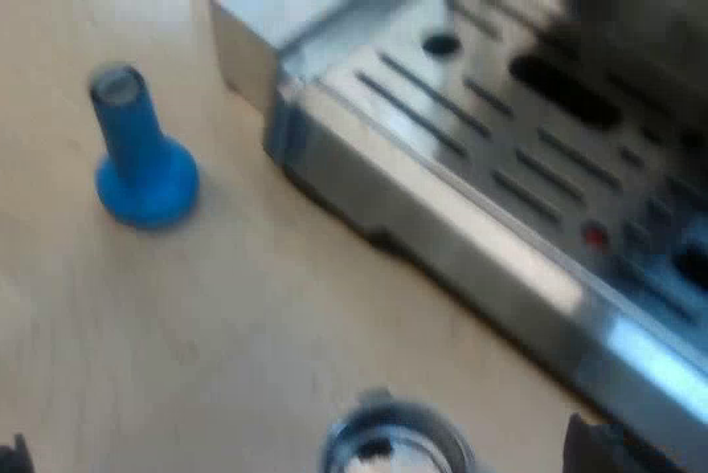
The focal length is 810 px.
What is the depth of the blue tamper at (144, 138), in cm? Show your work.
Actual size: about 7.8 cm
Endpoints: (139, 71), (151, 230)
Size in the image = sqrt((151 - 139)^2 + (230 - 71)^2) = 159 px
Depth = focal length * actual size / size in the image = 810 * 7.8 / 159 = 39.7 cm
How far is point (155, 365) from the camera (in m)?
0.367
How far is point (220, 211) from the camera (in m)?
0.408
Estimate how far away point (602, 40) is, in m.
0.372
